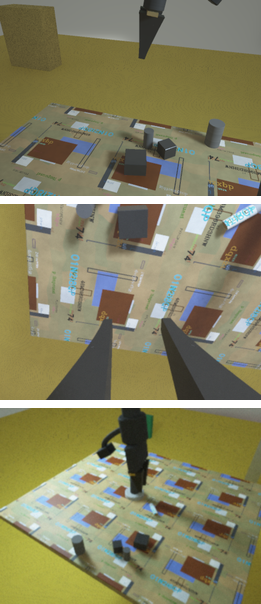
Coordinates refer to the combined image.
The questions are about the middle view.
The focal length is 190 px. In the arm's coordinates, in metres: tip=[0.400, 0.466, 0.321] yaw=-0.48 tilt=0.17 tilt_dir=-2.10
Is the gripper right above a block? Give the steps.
Block: at (132, 222)
Spot straight below the gripper: (126, 223)
Offset right in the image ≈ 0.010 m
Offset up in the image ≈ 0.002 m
Image right, in the arm's axes = (cos(yaw), sin(yaw)) = (cos(-0.48), sin(-0.48)) = (0.887, -0.462)
Image up, in the arm's axes = (-sin(yaw), cos(yaw)) = (0.462, 0.887)
Move = offset right * image right + offset up * image up = 0.010 * (0.887, -0.462) + 0.002 * (0.462, 0.887) = (0.010, -0.003) m
Goal = tip + move = (0.400, 0.466) + (0.010, -0.003) = (0.410, 0.463) m
Distance to move = sqrt(0.010^2 + (-0.003)^2) = 0.010 m
Lined up (within 0.02 m)? 0.010 < 0.02, so yes
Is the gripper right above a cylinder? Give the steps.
Cylinder: at (85, 207)
Spot straight below the gripper: (126, 223)
Offset right in the image ≈ -0.062 m
Offset up in the image ≈ 0.030 m
Image right, in the arm's axes = (cos(yaw), sin(yaw)) = (cos(-0.48), sin(-0.48)) = (0.887, -0.462)
Image up, in the arm's axes = (-sin(yaw), cos(yaw)) = (0.462, 0.887)
Move = offset right * image right + offset up * image up = -0.062 * (0.887, -0.462) + 0.030 * (0.462, 0.887) = (-0.041, 0.055) m
Goal = tip + move = (0.400, 0.466) + (-0.041, 0.055) = (0.359, 0.521) m
Distance to move = sqrt((-0.041)^2 + 0.055^2) = 0.069 m
Lined up (within 0.02 m)? 0.069 >= 0.02, so no
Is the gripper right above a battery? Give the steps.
Battery: at (244, 214)
Spot straight below the gripper: (126, 223)
Offset right in the image ≈ 0.198 m
Offset up in the image ≈ 0.007 m
Image right, in the arm's axes = (cos(yaw), sin(yaw)) = (cos(-0.48), sin(-0.48)) = (0.887, -0.462)
Image up, in the arm's axes = (-sin(yaw), cos(yaw)) = (0.462, 0.887)
Move = offset right * image right + offset up * image up = 0.198 * (0.887, -0.462) + 0.007 * (0.462, 0.887) = (0.179, -0.085) m
Goal = tip + move = (0.400, 0.466) + (0.179, -0.085) = (0.579, 0.381) m
Distance to move = sqrt(0.179^2 + (-0.085)^2) = 0.198 m
Lined up (within 0.02 m)? 0.198 >= 0.02, so no
